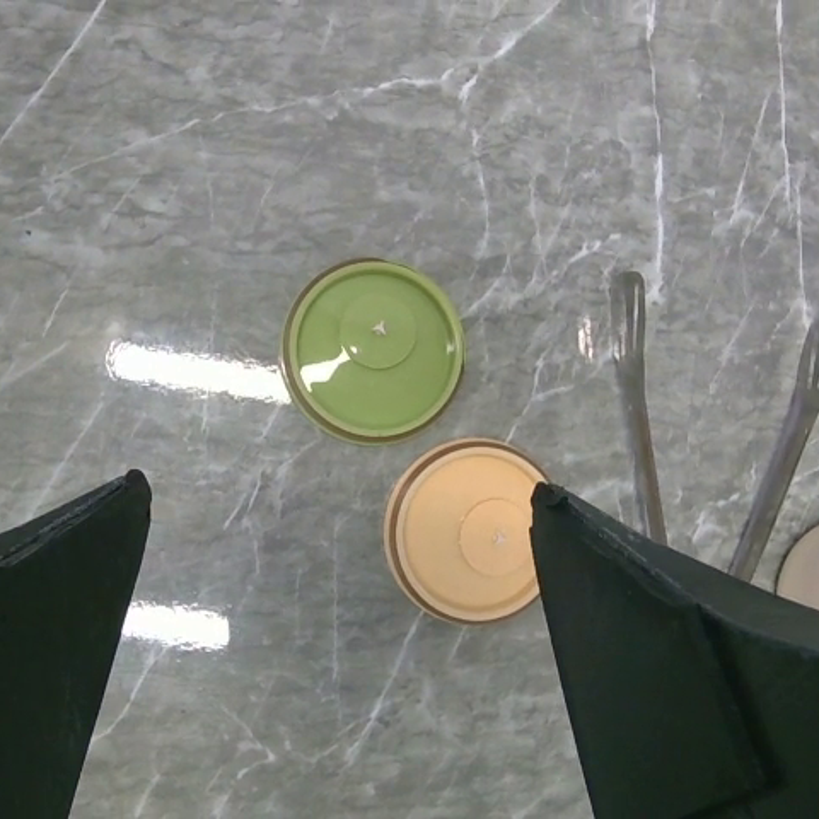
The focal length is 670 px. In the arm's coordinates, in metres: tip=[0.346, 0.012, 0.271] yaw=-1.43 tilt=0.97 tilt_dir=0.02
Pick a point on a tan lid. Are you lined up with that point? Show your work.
Tan lid: pixel (456, 536)
Where the gripper would land if it went straight down: (283, 476)
Error right in the image ≈ 0.105 m
Error up in the image ≈ -0.036 m
Image right, in the arm's axes = (cos(yaw), sin(yaw)) = (cos(-1.43), sin(-1.43)) = (0.140, -0.990)
Image up, in the arm's axes = (-sin(yaw), cos(yaw)) = (0.990, 0.140)
Move = error right × image right + error up × image up = 0.105 × (0.140, -0.990) + (-0.036) × (0.990, 0.140) = (-0.021, -0.109) m
Target = tip + move = (0.346, 0.012) + (-0.021, -0.109) = (0.325, -0.097) m
Distance to move = √((-0.021)² + (-0.109)²) = 0.111 m
Lined up (within 0.02 m)? 0.111 ≥ 0.02, so no
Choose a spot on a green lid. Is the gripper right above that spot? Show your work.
Green lid: pixel (372, 357)
Where the gripper would land if it went straight down: (283, 476)
Error right in the image ≈ 0.052 m
Error up in the image ≈ 0.071 m
Image right, in the arm's axes = (cos(yaw), sin(yaw)) = (cos(-1.43), sin(-1.43)) = (0.140, -0.990)
Image up, in the arm's axes = (-sin(yaw), cos(yaw)) = (0.990, 0.140)
Move = error right × image right + error up × image up = 0.052 × (0.140, -0.990) + 0.071 × (0.990, 0.140) = (0.078, -0.042) m
Target = tip + move = (0.346, 0.012) + (0.078, -0.042) = (0.424, -0.030) m
Distance to move = √(0.078² + (-0.042)²) = 0.089 m
Lined up (within 0.02 m)? 0.089 ≥ 0.02, so no
